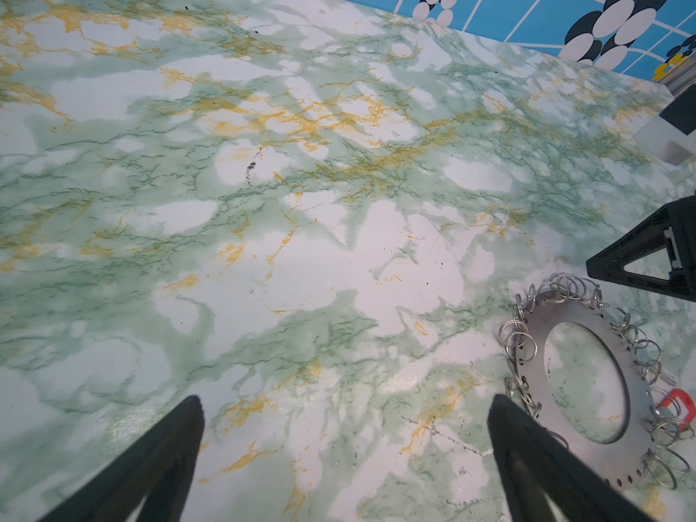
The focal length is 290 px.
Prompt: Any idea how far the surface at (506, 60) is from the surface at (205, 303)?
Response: I get 0.492 meters.

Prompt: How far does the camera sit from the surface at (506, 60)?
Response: Somewhere near 0.411 meters.

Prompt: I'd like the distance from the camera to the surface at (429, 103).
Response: Estimated at 0.323 meters.

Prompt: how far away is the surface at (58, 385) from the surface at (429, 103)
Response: 0.374 meters

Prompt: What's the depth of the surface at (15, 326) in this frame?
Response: Roughly 0.155 meters.

